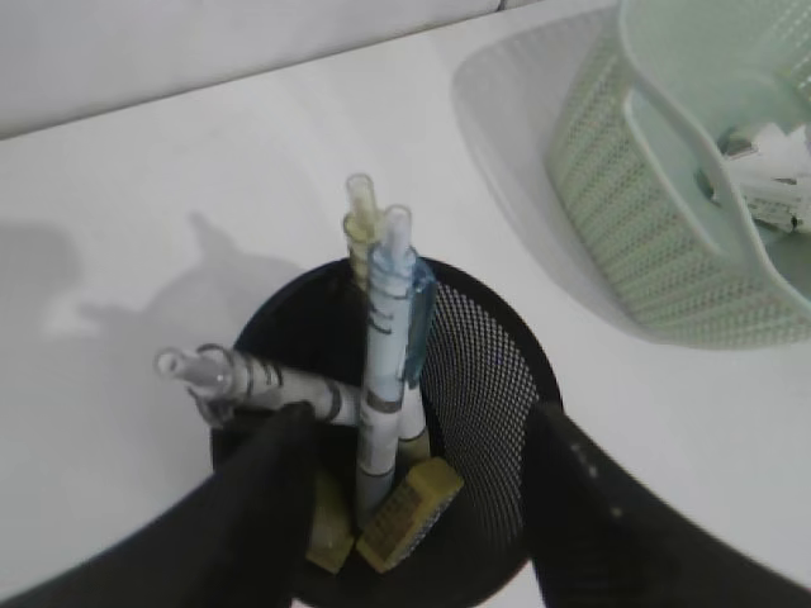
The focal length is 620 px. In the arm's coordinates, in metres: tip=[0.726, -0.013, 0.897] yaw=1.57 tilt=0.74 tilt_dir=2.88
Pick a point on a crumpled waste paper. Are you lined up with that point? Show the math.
Crumpled waste paper: pixel (767, 171)
Spot straight below the gripper: (367, 476)
Gap right in the image ≈ 0.201 m
Gap up in the image ≈ 0.148 m
Image right, in the arm's axes = (cos(yaw), sin(yaw)) = (cos(1.57), sin(1.57)) = (0.001, 1.000)
Image up, in the arm's axes = (-sin(yaw), cos(yaw)) = (-1.000, 0.001)
Move = gap right · image right + gap up · image up = 0.201 · (0.001, 1.000) + 0.148 · (-1.000, 0.001) = (-0.148, 0.201) m
Target = tip + move = (0.726, -0.013) + (-0.148, 0.201) = (0.578, 0.188) m
Distance to move = √((-0.148)² + 0.201²) = 0.250 m
Lined up (within 0.02 m)? 0.250 ≥ 0.02, so no
